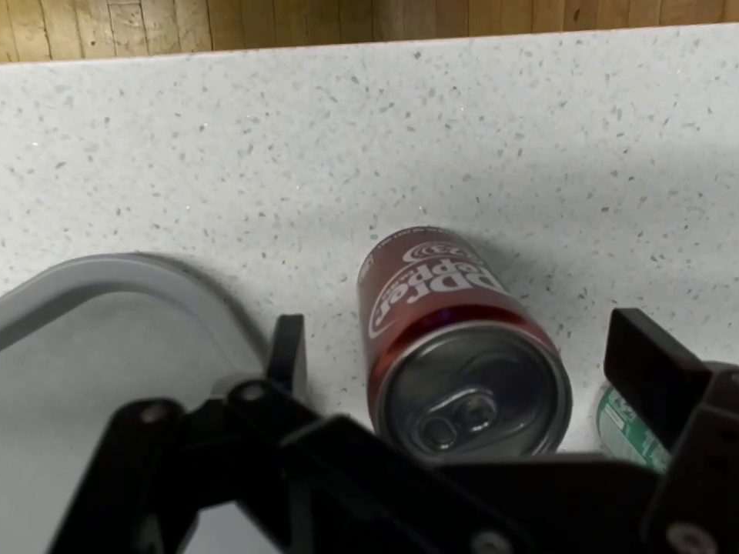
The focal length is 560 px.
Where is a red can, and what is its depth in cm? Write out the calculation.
Position in the image: (466, 382)
Endpoints: (366, 353), (546, 333)
Span in the image = sqrt((546 - 366)^2 + (353 - 333)^2) = 181 px
Real span: about 5.2 cm
Distance = focal length * real span / span in the image = 560 * 5.2 / 181 = 16.1 cm
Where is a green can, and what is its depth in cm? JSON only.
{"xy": [631, 443], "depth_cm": 23.7}
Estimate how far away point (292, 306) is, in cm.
25.3
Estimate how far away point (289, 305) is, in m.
0.25
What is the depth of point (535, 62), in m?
0.23
